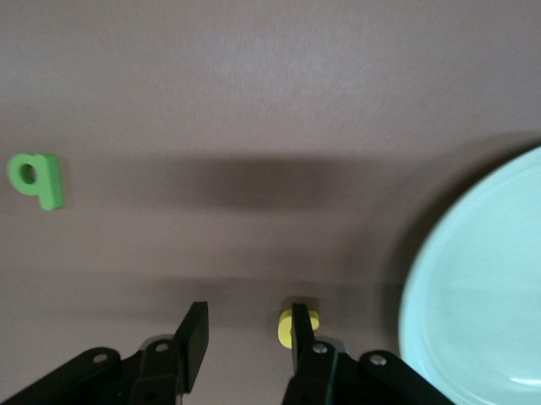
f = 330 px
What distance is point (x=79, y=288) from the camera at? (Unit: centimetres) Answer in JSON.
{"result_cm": 20.7}
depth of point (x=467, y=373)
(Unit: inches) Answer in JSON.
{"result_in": 7.7}
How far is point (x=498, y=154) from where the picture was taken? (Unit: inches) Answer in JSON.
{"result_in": 6.7}
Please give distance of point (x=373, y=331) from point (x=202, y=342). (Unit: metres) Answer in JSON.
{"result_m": 0.106}
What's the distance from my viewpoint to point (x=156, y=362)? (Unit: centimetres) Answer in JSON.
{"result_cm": 10.8}
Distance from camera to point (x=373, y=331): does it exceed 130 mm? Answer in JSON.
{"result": true}
